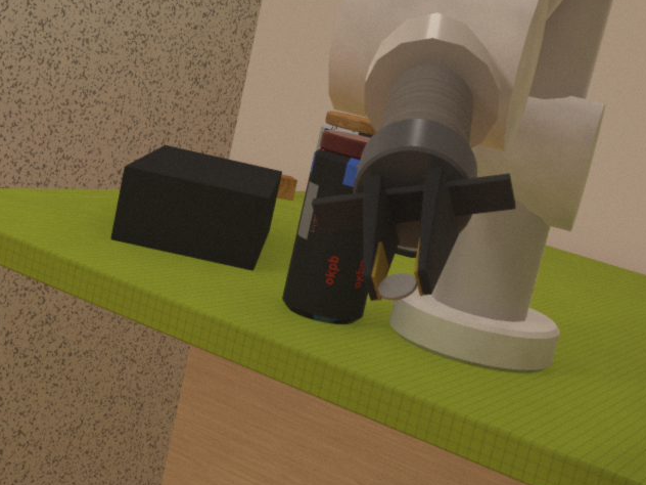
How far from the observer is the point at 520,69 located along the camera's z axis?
2.186 ft

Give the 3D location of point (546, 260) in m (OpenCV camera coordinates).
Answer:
(0.314, 0.025, 1.515)

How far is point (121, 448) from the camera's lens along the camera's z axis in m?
1.970

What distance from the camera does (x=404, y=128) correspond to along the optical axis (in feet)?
1.875

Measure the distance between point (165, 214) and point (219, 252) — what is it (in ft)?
0.202

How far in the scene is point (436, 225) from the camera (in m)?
0.531

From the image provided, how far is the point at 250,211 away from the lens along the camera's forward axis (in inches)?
40.04

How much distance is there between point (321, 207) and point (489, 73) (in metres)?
0.144

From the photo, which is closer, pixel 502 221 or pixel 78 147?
pixel 502 221

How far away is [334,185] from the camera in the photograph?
0.872 meters

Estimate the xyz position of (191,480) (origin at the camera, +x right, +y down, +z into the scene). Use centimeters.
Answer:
(-27.4, 49.6, 226.8)

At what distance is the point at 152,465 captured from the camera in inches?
81.40

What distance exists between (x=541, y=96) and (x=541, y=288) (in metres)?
0.464

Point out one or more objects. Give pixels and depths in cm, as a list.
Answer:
- coin (397, 287): 51.2 cm
- box (196, 206): 101.7 cm
- jar (331, 255): 87.9 cm

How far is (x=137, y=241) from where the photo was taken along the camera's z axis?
1024 mm

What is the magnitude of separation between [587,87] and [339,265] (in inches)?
9.98
